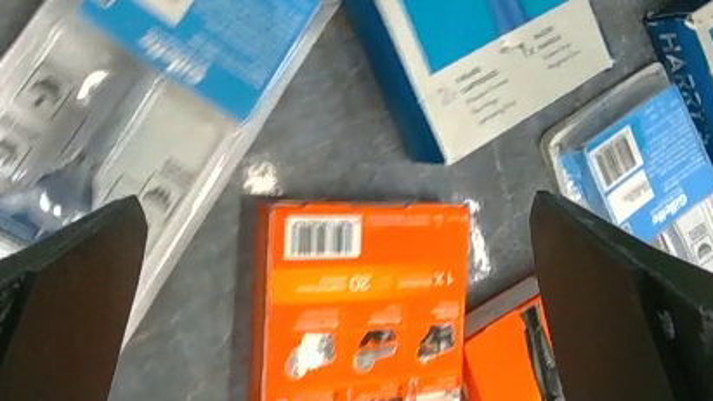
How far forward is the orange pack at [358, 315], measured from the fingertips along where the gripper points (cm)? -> Estimated 5 centimeters.
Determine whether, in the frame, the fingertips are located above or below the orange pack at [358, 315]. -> The fingertips appear above the orange pack at [358, 315] in the frame.
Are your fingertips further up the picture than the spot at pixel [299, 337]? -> Yes.
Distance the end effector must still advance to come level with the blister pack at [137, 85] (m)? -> Around 0.12 meters forward.
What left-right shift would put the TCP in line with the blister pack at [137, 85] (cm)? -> About 8 centimeters left.
